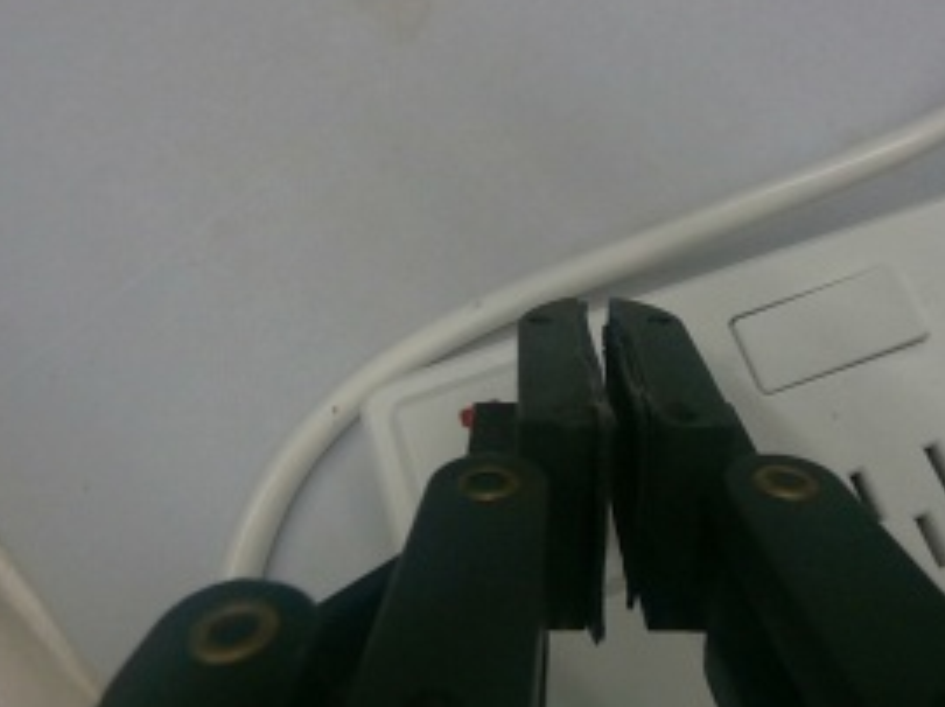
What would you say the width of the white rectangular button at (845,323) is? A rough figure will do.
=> I'd estimate 13 mm.
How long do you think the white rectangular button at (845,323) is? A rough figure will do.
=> Best guess, 29 mm.
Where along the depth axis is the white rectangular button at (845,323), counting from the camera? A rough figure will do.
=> It's 126 mm away.
